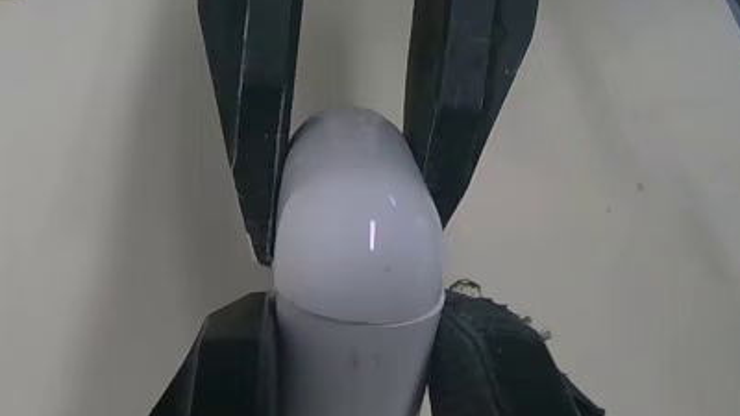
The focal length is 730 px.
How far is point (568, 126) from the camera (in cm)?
22.3
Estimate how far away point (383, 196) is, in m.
0.082
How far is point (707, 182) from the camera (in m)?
0.210
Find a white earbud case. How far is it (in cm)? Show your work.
Pixel: (354, 257)
Edge pixels: (275, 295), (443, 289)
Size in the image = sqrt((443 - 275)**2 + (295 - 289)**2) = 168 px
True size ~ 1.9 cm
Distance from the camera = focal length * true size / size in the image = 730 * 1.9 / 168 = 8.3 cm
